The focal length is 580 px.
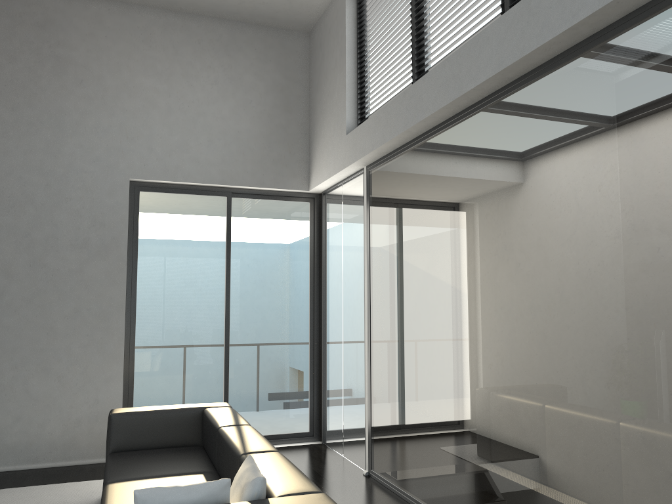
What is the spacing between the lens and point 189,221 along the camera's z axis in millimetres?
6001

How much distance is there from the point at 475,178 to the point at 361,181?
1.90m

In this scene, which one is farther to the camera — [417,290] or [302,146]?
[302,146]

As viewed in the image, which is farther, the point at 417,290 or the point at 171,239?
the point at 171,239

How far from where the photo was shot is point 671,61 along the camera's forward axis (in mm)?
2316

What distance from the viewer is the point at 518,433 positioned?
3.14 m

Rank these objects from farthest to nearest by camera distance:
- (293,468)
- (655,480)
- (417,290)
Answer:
(417,290) → (293,468) → (655,480)

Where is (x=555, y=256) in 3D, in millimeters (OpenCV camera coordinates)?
(1097, 21, 2907)

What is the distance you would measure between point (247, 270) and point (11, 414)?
2.53 metres

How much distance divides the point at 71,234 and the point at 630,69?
4.87 meters

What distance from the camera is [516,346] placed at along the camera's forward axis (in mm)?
3177

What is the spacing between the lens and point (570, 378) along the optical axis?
9.13ft

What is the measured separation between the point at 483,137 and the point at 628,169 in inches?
45.1

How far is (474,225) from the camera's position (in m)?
3.59

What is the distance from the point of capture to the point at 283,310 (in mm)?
6279

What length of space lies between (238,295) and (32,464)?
2411 mm

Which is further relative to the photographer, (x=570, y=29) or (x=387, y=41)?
(x=387, y=41)

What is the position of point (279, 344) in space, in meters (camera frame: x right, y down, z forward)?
(-0.61, 0.99, 6.23)

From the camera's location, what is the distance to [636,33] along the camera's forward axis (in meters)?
2.48

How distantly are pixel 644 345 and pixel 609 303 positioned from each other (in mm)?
245

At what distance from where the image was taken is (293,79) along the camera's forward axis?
642 cm

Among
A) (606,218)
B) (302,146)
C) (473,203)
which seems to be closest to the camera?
(606,218)

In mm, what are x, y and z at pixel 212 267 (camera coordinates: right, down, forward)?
(-1277, 160, 6040)
